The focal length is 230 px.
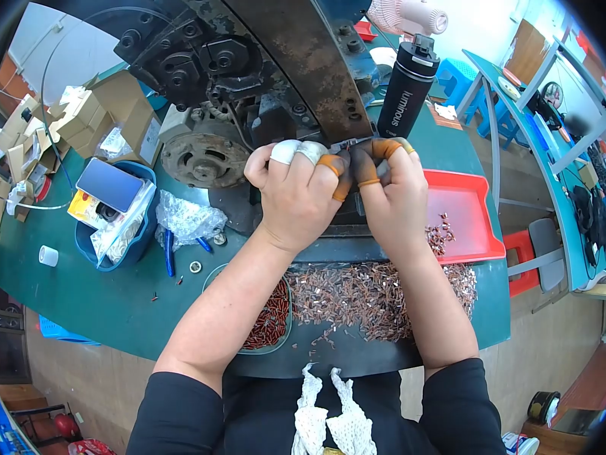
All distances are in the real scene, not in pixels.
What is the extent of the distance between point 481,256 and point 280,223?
393 mm

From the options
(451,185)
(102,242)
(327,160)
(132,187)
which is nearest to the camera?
(327,160)

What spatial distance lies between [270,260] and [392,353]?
25.0 centimetres

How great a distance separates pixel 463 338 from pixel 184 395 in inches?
13.14

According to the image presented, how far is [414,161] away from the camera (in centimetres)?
20.0

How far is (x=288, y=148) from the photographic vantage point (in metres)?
0.186

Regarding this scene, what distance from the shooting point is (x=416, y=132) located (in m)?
0.459

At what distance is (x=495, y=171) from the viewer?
820 mm

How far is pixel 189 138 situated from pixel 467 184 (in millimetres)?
501

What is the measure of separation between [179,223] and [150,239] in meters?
0.082

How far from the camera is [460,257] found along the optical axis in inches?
13.76

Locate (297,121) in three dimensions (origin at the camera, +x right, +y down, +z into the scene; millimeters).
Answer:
(-3, -88, 178)

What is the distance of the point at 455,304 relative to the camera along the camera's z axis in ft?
0.736

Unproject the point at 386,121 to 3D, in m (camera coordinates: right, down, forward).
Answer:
(0.165, -0.210, 0.406)

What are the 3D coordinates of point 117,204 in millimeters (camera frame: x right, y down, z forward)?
(-347, -49, 335)

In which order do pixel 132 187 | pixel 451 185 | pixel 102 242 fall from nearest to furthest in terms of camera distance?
pixel 102 242 → pixel 132 187 → pixel 451 185

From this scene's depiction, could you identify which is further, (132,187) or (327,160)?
(132,187)

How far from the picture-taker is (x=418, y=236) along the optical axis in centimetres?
20.7

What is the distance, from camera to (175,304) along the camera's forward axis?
332mm

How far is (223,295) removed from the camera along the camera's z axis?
0.234m

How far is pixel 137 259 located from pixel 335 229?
1.177 ft

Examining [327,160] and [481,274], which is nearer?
[327,160]
